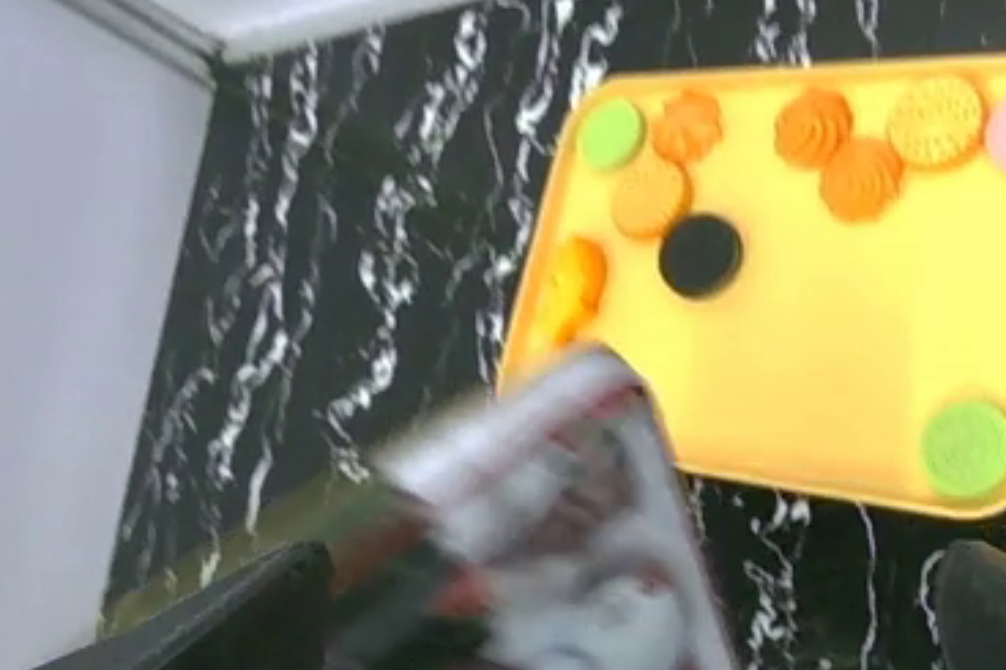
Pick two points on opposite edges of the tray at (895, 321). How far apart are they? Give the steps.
Real size ≈ 22.1 cm
Edge pixels: (764, 482), (837, 65)
Size in pixels = √((837 - 764)² + (482 - 65)²) = 423 px
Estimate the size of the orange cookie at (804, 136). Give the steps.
Real size ≈ 4.4 cm
Edge pixels: (782, 159), (844, 97)
Size in pixels = √((844 - 782)² + (159 - 97)²) = 88 px
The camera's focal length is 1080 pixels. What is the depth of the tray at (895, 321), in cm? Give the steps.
Distance from the camera = focal length · real size / size in pixels = 1080 · 22.1 / 423 = 56.4 cm
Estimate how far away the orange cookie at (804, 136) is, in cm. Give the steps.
Distance from the camera = focal length · real size / size in pixels = 1080 · 4.4 / 88 = 54.0 cm
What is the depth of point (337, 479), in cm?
68.4
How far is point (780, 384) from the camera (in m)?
0.537
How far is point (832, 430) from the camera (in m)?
0.516
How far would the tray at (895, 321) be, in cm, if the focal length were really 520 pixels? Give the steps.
Distance from the camera = focal length · real size / size in pixels = 520 · 22.1 / 423 = 27.2 cm
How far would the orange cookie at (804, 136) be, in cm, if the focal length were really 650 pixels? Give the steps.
Distance from the camera = focal length · real size / size in pixels = 650 · 4.4 / 88 = 32.5 cm
